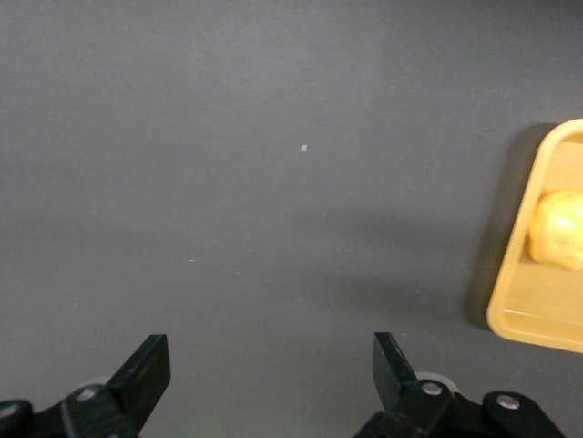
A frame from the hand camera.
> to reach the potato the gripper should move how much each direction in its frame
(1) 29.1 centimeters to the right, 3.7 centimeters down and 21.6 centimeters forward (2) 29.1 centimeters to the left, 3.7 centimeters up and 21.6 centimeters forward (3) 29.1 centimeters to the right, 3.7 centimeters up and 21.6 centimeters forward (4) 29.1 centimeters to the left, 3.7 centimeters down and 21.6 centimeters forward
(3) 29.1 centimeters to the right, 3.7 centimeters up and 21.6 centimeters forward
